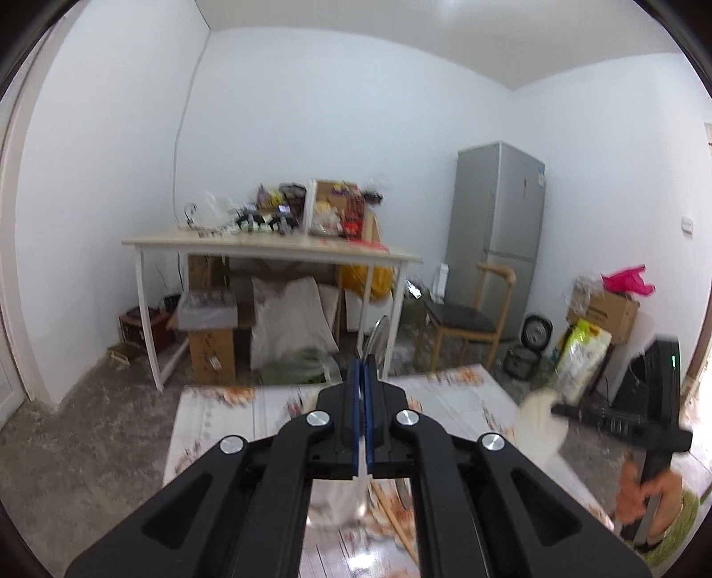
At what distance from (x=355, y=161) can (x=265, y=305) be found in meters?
1.468

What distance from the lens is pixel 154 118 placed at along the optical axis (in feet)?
4.096

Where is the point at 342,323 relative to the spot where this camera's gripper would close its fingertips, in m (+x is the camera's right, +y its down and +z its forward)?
(-0.095, 0.129, 1.781)

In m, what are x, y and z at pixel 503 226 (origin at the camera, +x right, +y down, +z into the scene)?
(1.119, -0.560, 1.817)

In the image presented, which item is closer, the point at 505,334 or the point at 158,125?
the point at 158,125

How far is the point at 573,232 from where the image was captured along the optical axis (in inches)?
63.97

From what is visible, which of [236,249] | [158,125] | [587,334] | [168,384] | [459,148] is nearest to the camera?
[236,249]

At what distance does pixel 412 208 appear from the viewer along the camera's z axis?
7.451ft

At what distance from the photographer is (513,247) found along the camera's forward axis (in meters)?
1.898

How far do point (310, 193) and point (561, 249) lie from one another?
6.478ft

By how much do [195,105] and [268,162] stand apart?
97.3 cm

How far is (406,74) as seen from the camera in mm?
1885

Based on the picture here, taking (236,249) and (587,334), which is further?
(587,334)

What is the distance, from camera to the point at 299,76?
174.8 centimetres

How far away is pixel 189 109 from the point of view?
64.25 inches

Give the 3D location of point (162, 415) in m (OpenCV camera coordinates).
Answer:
(-0.844, 0.504, 0.893)

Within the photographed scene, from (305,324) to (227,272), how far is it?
0.848 metres

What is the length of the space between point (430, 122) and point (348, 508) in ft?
8.793

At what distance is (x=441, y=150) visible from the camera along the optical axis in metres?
2.154

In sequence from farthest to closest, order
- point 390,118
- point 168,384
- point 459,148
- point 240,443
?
point 459,148
point 390,118
point 168,384
point 240,443

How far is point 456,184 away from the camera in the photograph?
2.232 m

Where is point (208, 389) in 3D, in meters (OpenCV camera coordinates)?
(-0.300, 0.183, 0.474)

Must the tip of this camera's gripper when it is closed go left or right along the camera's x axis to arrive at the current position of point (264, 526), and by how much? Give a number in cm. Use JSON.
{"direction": "left", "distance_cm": 1.8}

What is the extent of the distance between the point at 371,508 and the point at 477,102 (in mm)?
3130

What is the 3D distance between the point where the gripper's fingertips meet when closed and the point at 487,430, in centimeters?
49.2

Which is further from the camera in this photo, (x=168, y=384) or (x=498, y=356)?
(x=498, y=356)

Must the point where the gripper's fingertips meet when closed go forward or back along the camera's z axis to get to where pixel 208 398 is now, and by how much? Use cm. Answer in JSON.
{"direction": "forward", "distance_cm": 32.0}
